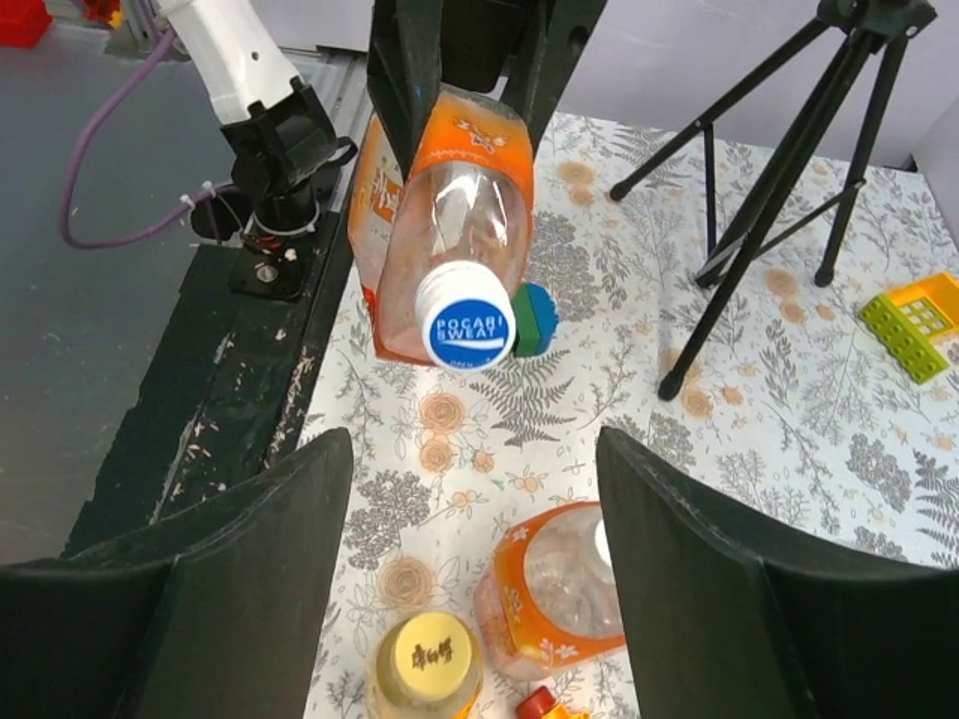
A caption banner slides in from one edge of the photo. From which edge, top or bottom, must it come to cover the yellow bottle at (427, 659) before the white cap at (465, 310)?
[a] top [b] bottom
b
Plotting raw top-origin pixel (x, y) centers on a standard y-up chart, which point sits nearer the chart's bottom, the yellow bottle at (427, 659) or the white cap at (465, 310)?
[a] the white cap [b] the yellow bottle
a
